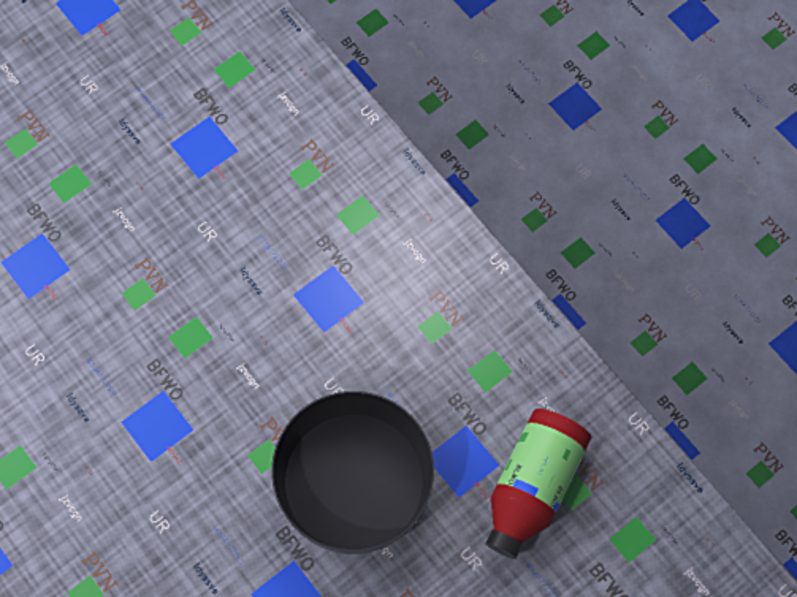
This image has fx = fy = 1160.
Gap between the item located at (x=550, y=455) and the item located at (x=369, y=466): 0.054 m
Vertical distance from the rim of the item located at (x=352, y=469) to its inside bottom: 0.059 m
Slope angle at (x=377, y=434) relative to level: 0 deg
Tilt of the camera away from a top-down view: 19 deg
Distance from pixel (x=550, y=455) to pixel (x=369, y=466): 0.164 m
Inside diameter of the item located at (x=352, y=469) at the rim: 0.136 m
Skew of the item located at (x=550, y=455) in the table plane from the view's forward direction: 23 deg
